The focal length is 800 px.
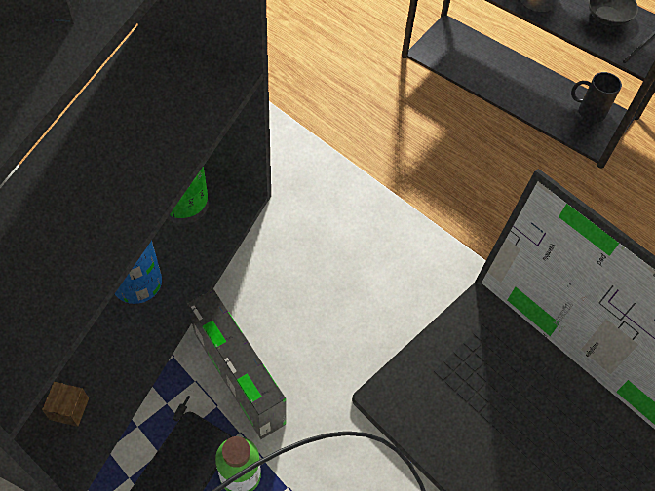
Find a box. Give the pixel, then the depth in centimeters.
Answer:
[238,364], 91.7 centimeters

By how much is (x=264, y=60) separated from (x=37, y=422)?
0.51 m

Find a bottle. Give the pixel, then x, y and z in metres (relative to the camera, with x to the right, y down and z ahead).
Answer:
(237, 460), at (-0.097, 0.230, 0.851)

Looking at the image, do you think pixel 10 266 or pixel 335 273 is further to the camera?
pixel 335 273

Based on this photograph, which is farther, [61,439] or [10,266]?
[61,439]

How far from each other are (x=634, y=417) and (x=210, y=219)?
1.983ft

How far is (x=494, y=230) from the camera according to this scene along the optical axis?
1.95 metres

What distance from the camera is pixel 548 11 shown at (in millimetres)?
1896

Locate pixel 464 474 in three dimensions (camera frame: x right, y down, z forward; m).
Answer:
(0.161, 0.270, 0.943)

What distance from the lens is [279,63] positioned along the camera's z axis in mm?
2198

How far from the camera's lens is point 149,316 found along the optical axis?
102.9 cm

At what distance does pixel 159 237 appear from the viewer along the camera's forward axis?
1091 millimetres

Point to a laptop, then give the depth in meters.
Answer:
[564,366], 1.020 meters

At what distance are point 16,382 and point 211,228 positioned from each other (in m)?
0.43

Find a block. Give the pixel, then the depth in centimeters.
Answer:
(65, 403), 92.5 centimeters

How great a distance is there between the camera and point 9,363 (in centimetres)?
71.9

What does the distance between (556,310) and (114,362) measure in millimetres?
553

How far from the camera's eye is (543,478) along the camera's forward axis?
3.101ft

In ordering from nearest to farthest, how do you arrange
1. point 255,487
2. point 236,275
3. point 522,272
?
point 255,487 < point 522,272 < point 236,275

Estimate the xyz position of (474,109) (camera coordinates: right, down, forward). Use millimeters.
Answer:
(391, -363, 2142)

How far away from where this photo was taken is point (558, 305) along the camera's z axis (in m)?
0.98
